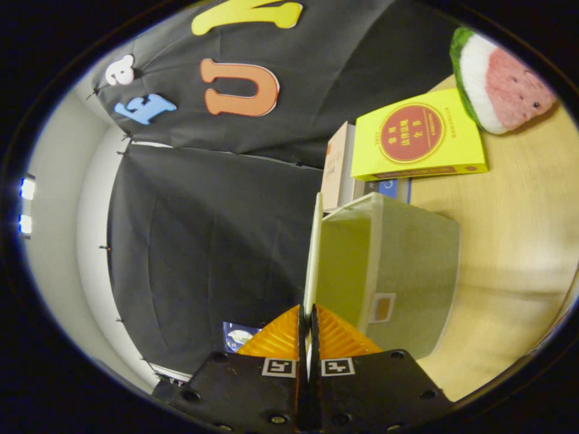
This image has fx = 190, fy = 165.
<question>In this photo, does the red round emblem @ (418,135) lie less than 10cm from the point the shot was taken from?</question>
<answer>No.</answer>
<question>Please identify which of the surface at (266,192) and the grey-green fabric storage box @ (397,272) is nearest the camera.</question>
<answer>The grey-green fabric storage box @ (397,272).</answer>
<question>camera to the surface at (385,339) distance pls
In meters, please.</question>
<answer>0.154m.</answer>
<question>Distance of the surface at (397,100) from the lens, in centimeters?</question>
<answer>38.0cm.</answer>
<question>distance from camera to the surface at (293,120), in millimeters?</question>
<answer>633mm.</answer>
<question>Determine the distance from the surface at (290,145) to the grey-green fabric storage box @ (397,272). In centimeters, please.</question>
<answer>78.7cm.</answer>
